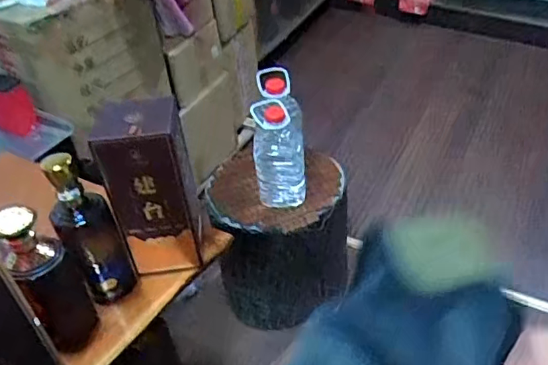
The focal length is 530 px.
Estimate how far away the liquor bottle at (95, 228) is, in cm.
78.3
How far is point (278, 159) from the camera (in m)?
1.292
